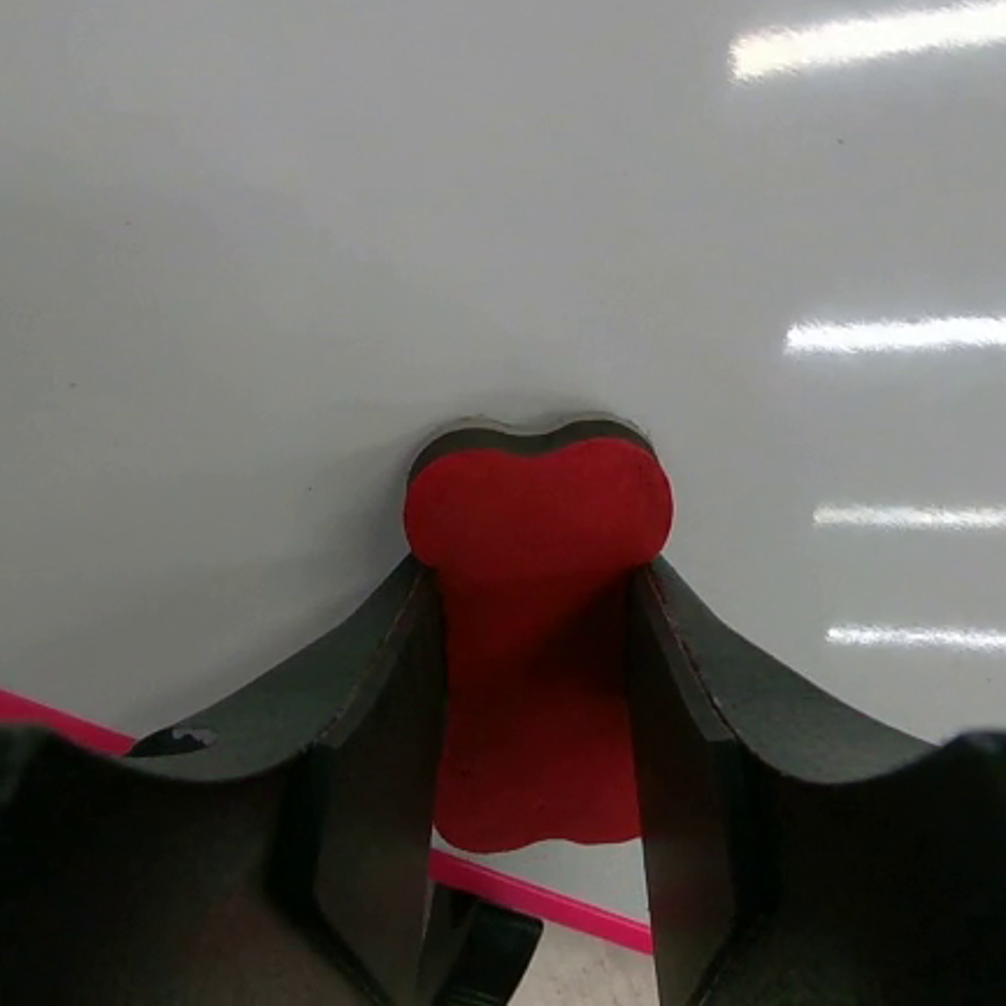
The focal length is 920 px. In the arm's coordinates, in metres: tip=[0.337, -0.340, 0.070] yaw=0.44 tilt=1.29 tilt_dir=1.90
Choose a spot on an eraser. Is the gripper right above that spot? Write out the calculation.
Eraser: at (537, 565)
Where the gripper would land: (536, 567)
Gap right in the picture: about -0.005 m
Gap up in the picture: about -0.004 m
Picture right, in the arm's axes = (cos(yaw), sin(yaw)) = (cos(0.44), sin(0.44)) = (0.905, 0.426)
Picture up, in the arm's axes = (-sin(yaw), cos(yaw)) = (-0.426, 0.905)
Move = gap right * picture right + gap up * picture up = -0.005 * (0.905, 0.426) + (-0.004) * (-0.426, 0.905) = (-0.003, -0.006) m
New position = tip + move = (0.337, -0.340) + (-0.003, -0.006) = (0.334, -0.346) m
Distance to move = sqrt((-0.003)^2 + (-0.006)^2) = 0.007 m
Lined up (within 0.02 m)? 0.007 < 0.02, so yes
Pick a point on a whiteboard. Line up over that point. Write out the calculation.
Whiteboard: at (496, 170)
Where the gripper would land: (536, 567)
Gap right in the picture: about -0.018 m
Gap up in the picture: about 0.051 m
Picture right, in the arm's axes = (cos(yaw), sin(yaw)) = (cos(0.44), sin(0.44)) = (0.905, 0.426)
Picture up, in the arm's axes = (-sin(yaw), cos(yaw)) = (-0.426, 0.905)
Move = gap right * picture right + gap up * picture up = -0.018 * (0.905, 0.426) + 0.051 * (-0.426, 0.905) = (-0.038, 0.038) m
New position = tip + move = (0.337, -0.340) + (-0.038, 0.038) = (0.299, -0.302) m
Distance to move = sqrt((-0.038)^2 + 0.038^2) = 0.054 m
Lined up to begin with (within 0.02 m)? 0.054 >= 0.02, so no
